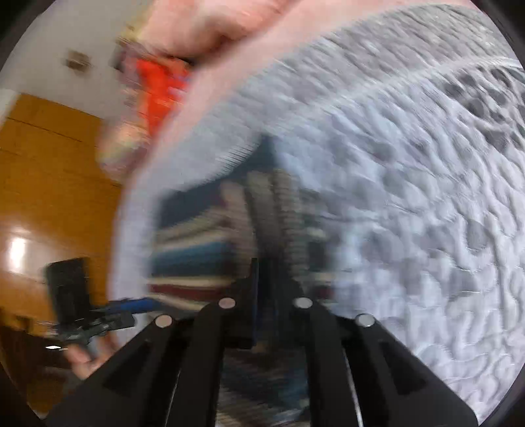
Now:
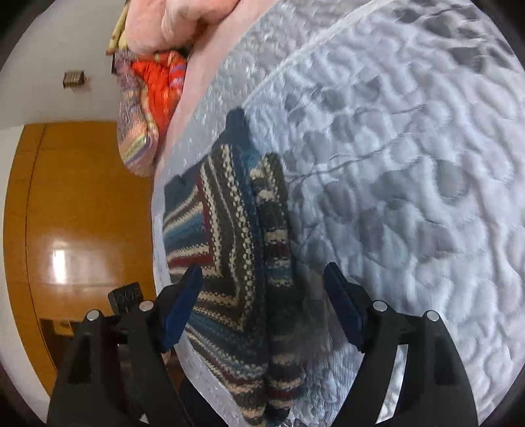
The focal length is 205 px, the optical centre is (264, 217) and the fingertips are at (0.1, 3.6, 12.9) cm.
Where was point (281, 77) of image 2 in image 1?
[324, 115]
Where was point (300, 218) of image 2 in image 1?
[341, 262]
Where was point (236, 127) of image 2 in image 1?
[266, 155]
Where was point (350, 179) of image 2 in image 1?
[399, 230]
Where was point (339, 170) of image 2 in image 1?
[389, 221]
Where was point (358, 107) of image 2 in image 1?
[407, 165]
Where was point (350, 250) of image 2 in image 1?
[393, 294]
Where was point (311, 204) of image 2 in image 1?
[356, 249]
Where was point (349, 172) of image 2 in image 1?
[398, 223]
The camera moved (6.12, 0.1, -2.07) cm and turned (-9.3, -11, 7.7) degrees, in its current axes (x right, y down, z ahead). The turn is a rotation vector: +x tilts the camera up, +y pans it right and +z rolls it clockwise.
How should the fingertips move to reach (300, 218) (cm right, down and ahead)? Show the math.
Same point in image 1: (341, 262)
Lens distortion: small
With the camera's turn undone = (341, 262) rotated by (9.3, 11, -7.7) degrees = (392, 217)
Disparity in x = 392 - 300 = 92 px
Pixels from centre = 392 - 264 = 128 px
Depth = (focal length * move right - pixels from centre * move ahead) / disparity = (205 * 6.12 - 128 * (-2.07)) / 92 = (1254.6 - (-264.96)) / 92 = 1519.56 / 92 = 16.5 cm
Right of the camera = (x - centre x) * depth / focal length = (300 - 264) * 16.5 / 205 = 2.9 cm
Down from the camera = (y - centre y) * depth / focal length = (218 - 217) * 16.5 / 205 = 0.1 cm
Offset = (right, down, depth) - fingertips = (2.9, 0.1, 16.5) - (0.1, 3.6, 12.9) = (2.8, -3.5, 3.6) cm
Between the fingers? no
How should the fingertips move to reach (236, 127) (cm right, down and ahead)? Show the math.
Same point in image 1: (266, 155)
Lens distortion: small
With the camera's turn undone = (266, 155) rotated by (9.3, 11, -7.7) degrees = (296, 113)
Disparity in x = 296 - 236 = 60 px
Pixels from centre = 296 - 264 = 32 px
Depth = (focal length * move right - pixels from centre * move ahead) / disparity = (205 * 6.12 - 32 * (-2.07)) / 60 = (1254.6 - (-66.24)) / 60 = 1320.84 / 60 = 22.0 cm
Right of the camera ≈ -3.2 cm
Down from the camera ≈ -10.4 cm
Offset = (right, down, depth) - fingertips = (-3.2, -10.4, 22.0) - (0.1, 3.6, 12.9) = (-3.3, -14.0, 9.1) cm
Between the fingers? no
